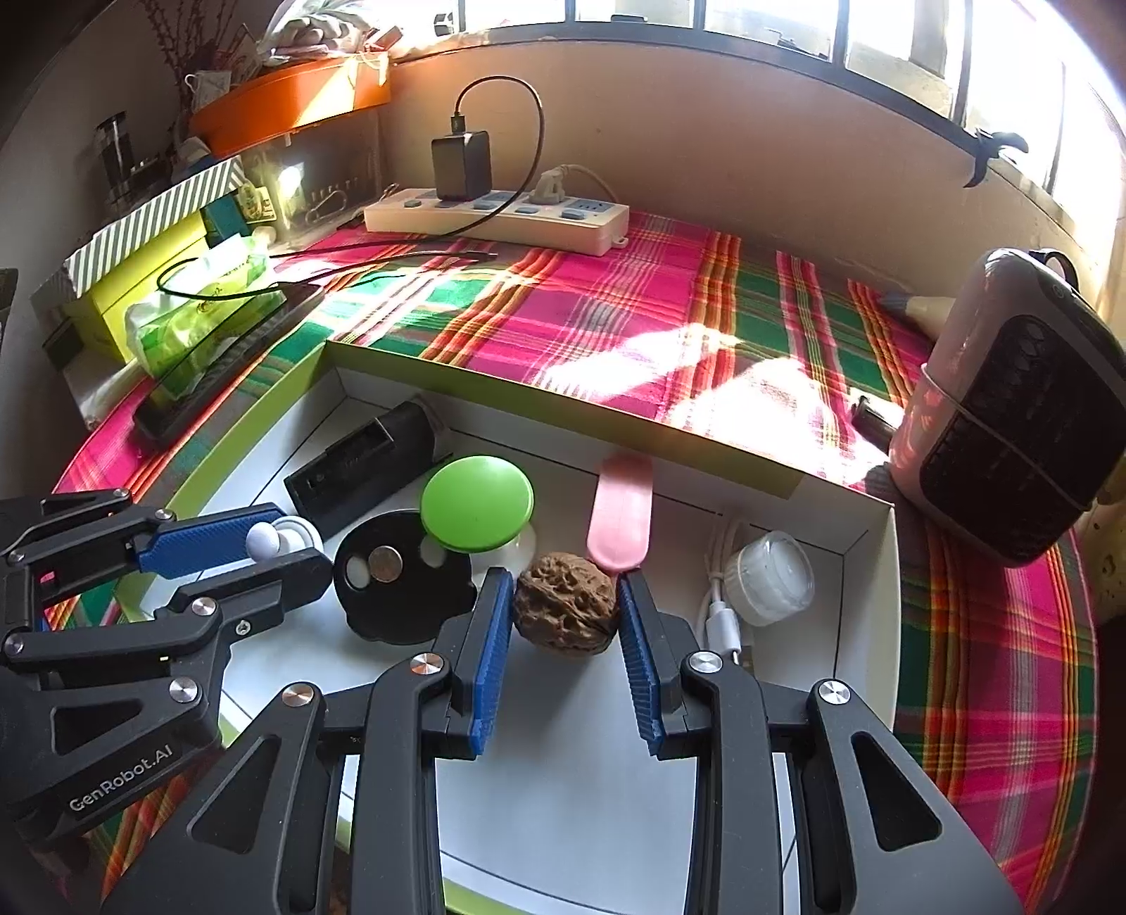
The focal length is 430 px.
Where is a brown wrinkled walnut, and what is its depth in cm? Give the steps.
Location: (564, 598)
Edge pixels: (553, 649), (582, 558)
Apparent size = √((582 - 553)² + (649 - 558)²) = 96 px
True size ≈ 2.5 cm
Depth = focal length × true size / apparent size = 430 × 2.5 / 96 = 11.2 cm
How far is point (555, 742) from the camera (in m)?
0.11
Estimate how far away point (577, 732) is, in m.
0.11
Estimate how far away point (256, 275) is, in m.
0.25
